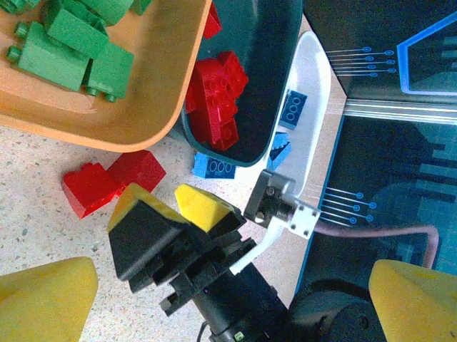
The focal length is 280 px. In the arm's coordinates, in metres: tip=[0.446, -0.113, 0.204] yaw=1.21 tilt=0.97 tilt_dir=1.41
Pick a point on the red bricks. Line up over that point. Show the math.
Red bricks: at (108, 184)
Where the gripper would land: (19, 173)
Error right in the image ≈ 0.052 m
Error up in the image ≈ -0.019 m
Image right, in the arm's axes = (cos(yaw), sin(yaw)) = (cos(1.21), sin(1.21)) = (0.353, 0.936)
Image up, in the arm's axes = (-sin(yaw), cos(yaw)) = (-0.936, 0.353)
Move = error right · image right + error up · image up = 0.052 · (0.353, 0.936) + (-0.019) · (-0.936, 0.353) = (0.036, 0.042) m
Target = tip + move = (0.446, -0.113) + (0.036, 0.042) = (0.482, -0.071) m
Distance to move = √(0.036² + 0.042²) = 0.055 m
Lined up already (within 0.02 m)? 0.055 ≥ 0.02, so no
